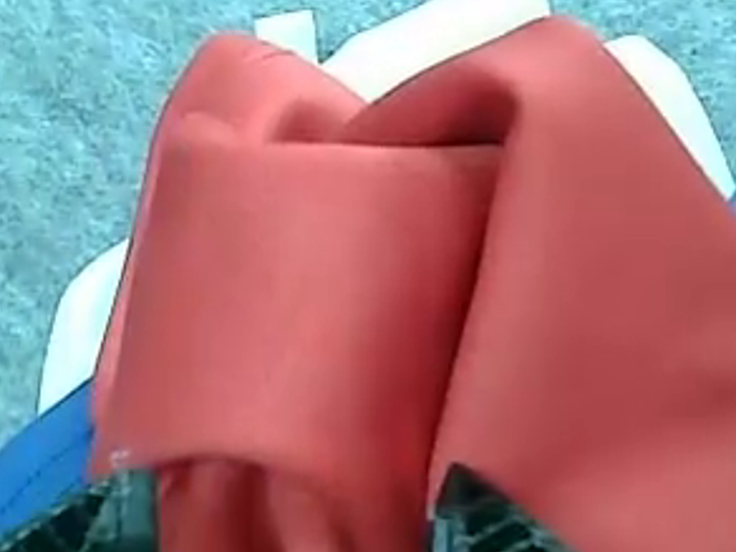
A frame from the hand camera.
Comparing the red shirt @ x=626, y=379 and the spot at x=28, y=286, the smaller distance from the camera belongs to the red shirt @ x=626, y=379.
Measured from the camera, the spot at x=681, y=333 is 13.7 cm away.
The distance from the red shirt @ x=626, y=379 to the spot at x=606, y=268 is 1.3 cm.
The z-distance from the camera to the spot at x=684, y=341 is 13.7 cm.
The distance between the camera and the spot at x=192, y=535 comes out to 13.5 cm.
